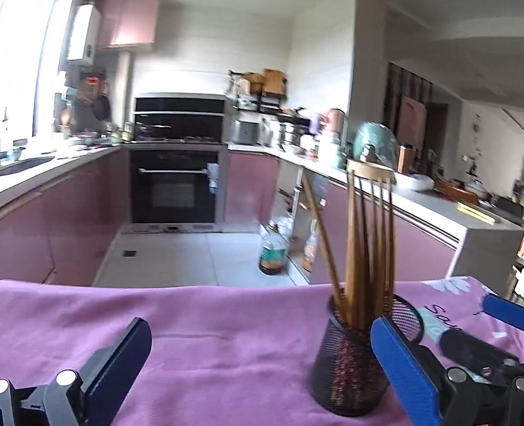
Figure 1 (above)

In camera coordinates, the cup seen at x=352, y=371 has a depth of 20.4 centimeters.
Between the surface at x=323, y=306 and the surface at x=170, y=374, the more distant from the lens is the surface at x=323, y=306.
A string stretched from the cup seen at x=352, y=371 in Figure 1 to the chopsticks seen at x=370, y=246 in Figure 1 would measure 12.5 centimeters.
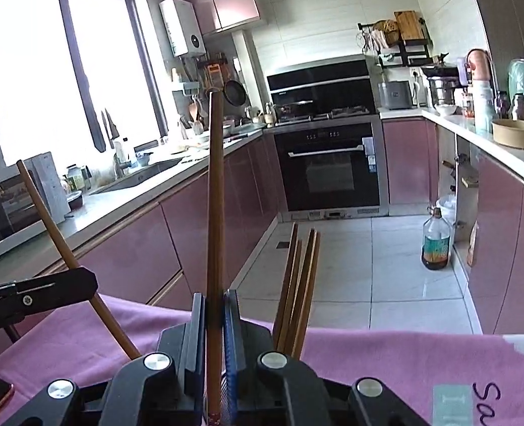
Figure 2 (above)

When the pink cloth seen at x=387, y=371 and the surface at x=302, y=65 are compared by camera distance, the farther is the surface at x=302, y=65.
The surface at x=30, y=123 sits 118.7 centimeters from the camera.
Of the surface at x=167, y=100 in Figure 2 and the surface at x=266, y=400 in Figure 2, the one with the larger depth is the surface at x=167, y=100 in Figure 2.
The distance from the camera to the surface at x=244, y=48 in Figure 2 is 250.7 centimeters.
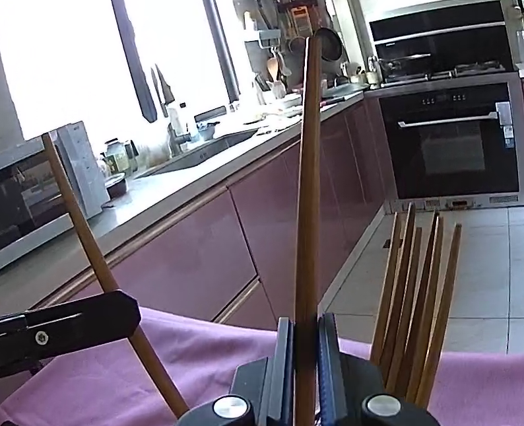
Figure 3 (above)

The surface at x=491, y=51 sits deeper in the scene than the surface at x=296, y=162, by 50.0 centimeters.
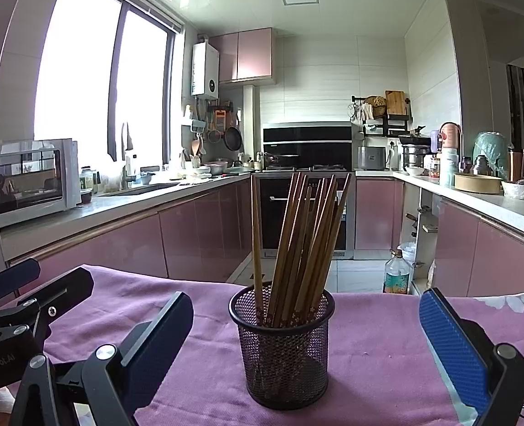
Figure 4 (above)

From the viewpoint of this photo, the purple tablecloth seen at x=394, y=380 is 21.4 centimeters away.
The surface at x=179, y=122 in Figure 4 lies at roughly 226.9 centimeters from the camera.
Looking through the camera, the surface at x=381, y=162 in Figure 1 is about 153.7 centimeters away.
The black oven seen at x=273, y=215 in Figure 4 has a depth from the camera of 243.6 centimeters.
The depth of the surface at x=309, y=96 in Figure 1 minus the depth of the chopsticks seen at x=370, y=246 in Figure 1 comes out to 195.8 centimeters.
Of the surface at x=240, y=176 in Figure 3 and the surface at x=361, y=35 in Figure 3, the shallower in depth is the surface at x=240, y=176 in Figure 3.
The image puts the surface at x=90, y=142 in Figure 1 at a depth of 168.3 centimeters.
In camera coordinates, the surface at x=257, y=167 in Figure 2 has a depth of 215.9 centimeters.
